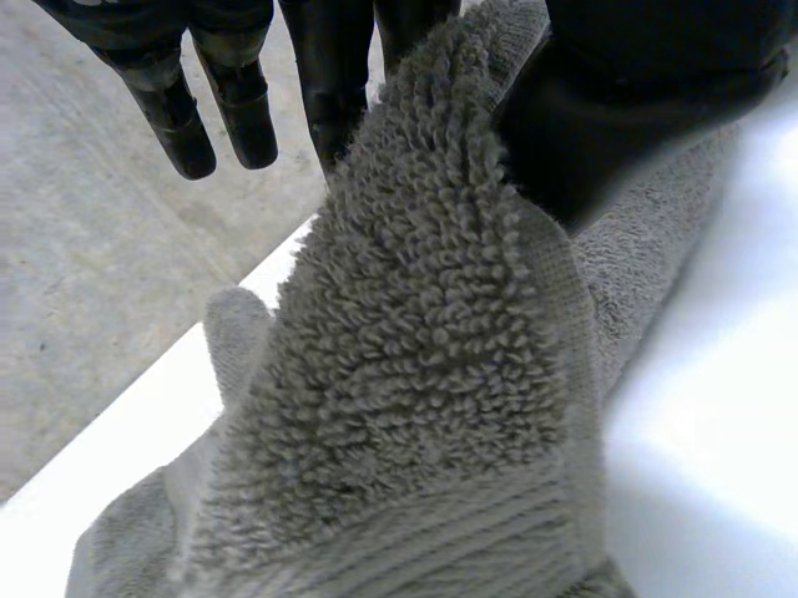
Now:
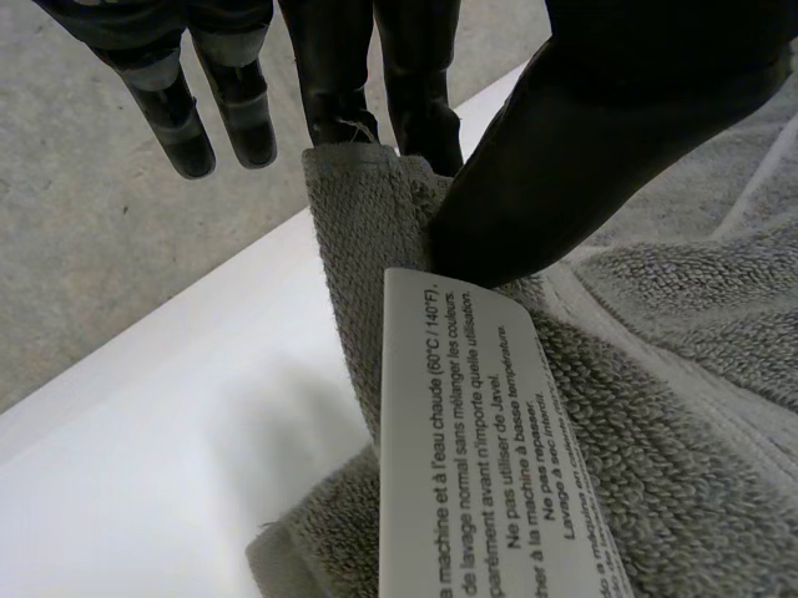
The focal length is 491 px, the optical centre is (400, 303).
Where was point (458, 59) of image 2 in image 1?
hidden
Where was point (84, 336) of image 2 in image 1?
[20, 467]
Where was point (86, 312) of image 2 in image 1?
[19, 444]
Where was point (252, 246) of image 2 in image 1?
[167, 352]
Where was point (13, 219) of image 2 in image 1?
out of view
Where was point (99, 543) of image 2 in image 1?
out of view
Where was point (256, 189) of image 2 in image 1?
[163, 303]
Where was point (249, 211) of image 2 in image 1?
[160, 322]
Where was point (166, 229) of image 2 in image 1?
[84, 355]
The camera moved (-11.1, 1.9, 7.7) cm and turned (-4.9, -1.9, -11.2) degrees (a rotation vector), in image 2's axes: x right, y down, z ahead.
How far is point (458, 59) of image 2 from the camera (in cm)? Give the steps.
Match in image 1: hidden, so can't triangulate
Estimated depth ≈ 68.2 cm
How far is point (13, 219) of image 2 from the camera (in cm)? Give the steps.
Match in image 1: out of view, so can't triangulate
Estimated depth ≈ 44.2 cm
